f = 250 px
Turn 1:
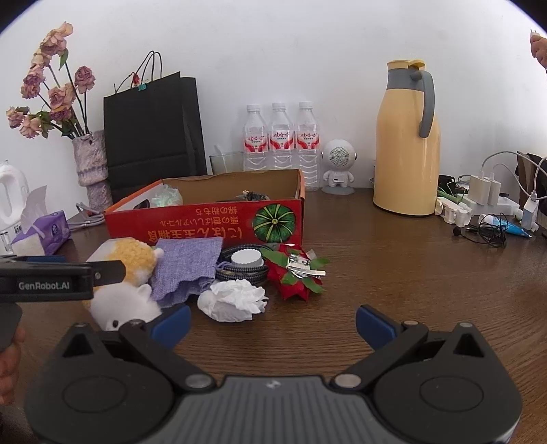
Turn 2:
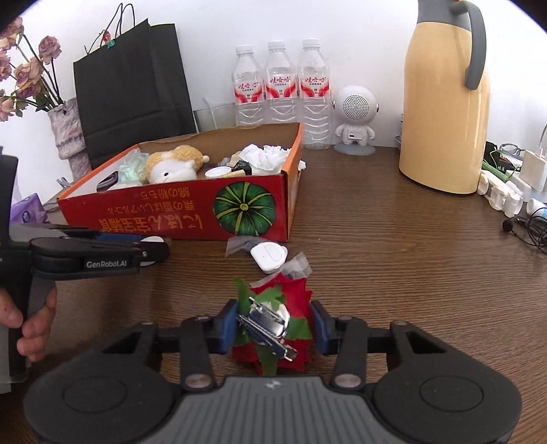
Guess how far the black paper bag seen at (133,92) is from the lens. about 36.5 cm
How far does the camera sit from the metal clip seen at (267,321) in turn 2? about 11.9 cm
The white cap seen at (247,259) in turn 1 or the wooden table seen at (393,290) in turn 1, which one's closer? the wooden table
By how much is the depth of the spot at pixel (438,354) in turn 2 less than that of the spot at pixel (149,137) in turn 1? 45.1 cm
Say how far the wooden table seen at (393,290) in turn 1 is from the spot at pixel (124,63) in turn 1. about 85.2 cm
